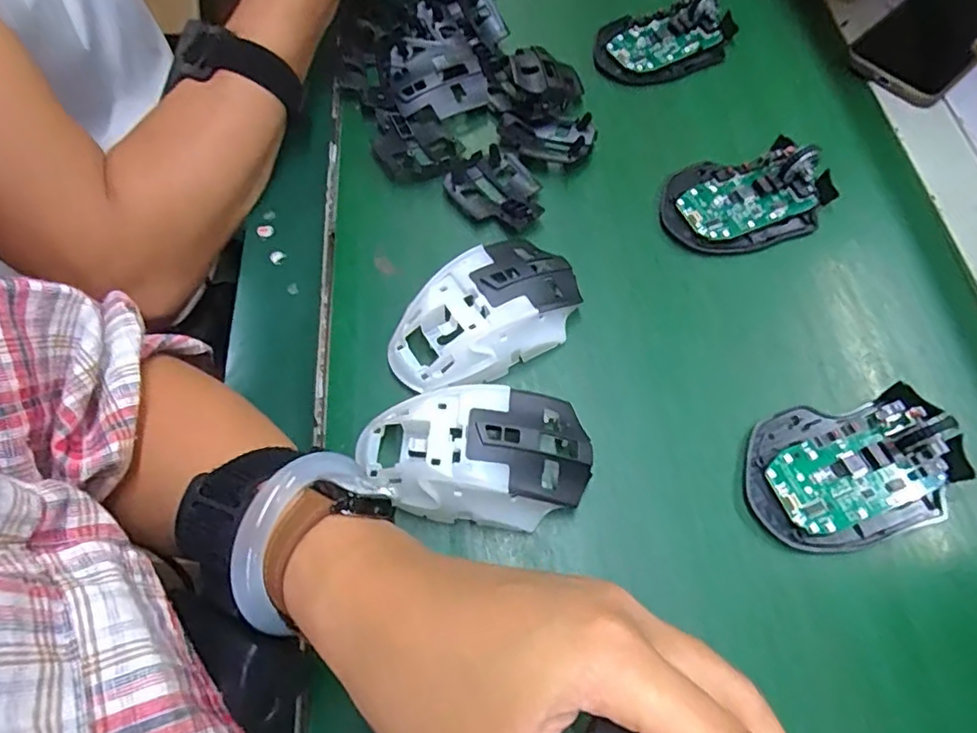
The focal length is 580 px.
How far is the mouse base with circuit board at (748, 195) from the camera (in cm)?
36.9
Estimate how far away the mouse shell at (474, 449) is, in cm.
28.5
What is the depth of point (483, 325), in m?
0.302
